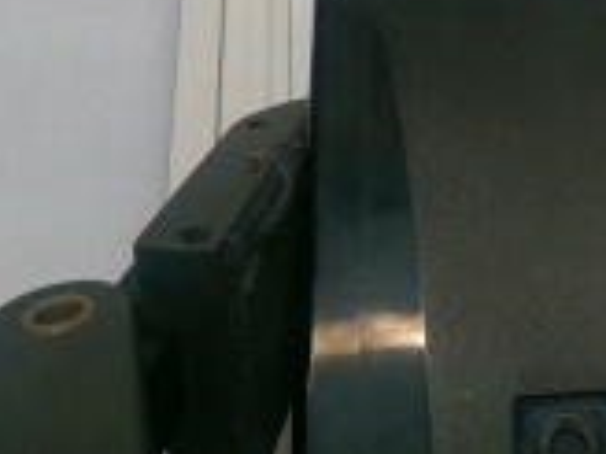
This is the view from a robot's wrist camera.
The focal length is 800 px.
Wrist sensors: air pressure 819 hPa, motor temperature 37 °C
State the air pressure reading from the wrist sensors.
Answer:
819 hPa
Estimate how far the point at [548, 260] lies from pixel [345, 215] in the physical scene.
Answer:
0.8 inches
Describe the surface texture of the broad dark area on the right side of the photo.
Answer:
It has a fine, grainy, matte texture.
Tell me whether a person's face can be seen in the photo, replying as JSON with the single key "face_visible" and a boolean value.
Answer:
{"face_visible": false}
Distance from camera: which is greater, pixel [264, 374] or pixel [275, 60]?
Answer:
pixel [275, 60]
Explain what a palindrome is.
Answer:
A palindrome is a word or phrase that reads the same forwards and backwards, such as "level".
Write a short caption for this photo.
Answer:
Close-up of dark mechanical parts
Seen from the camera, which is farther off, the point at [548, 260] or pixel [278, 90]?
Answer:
pixel [278, 90]
